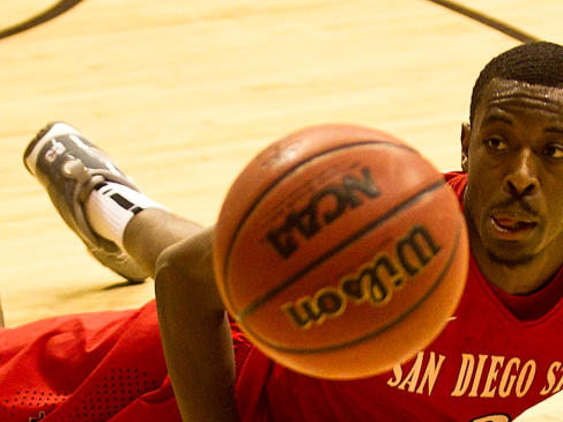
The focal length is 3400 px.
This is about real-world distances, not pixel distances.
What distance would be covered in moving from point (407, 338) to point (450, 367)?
0.59 m

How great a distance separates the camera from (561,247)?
4814 mm

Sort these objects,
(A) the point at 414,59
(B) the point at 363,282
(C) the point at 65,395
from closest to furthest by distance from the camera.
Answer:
(B) the point at 363,282 → (C) the point at 65,395 → (A) the point at 414,59

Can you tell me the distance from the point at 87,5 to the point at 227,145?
3.15 meters

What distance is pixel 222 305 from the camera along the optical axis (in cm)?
483

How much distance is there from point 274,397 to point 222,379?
286 mm

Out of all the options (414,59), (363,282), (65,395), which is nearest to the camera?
(363,282)

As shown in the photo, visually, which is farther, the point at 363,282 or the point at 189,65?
the point at 189,65

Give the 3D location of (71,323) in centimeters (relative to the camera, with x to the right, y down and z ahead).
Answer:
(-36, 19, 576)

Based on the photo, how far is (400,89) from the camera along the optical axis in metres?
9.92

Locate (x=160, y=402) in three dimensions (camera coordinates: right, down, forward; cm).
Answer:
(-19, 30, 538)

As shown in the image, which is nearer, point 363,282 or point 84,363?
point 363,282

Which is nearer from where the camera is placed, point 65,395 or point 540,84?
point 540,84

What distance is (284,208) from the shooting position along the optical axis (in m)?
4.16

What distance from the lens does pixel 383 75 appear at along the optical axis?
10235 mm

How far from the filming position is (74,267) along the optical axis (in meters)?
7.53

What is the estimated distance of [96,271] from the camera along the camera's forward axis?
749cm

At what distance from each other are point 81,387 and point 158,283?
639 millimetres

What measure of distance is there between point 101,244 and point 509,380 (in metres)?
1.95

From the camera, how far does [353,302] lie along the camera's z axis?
4.15 metres

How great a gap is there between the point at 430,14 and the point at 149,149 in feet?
9.27

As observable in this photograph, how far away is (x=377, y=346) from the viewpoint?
4.18 meters

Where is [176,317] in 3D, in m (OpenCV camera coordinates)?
(-0.15, 0.15, 4.86)
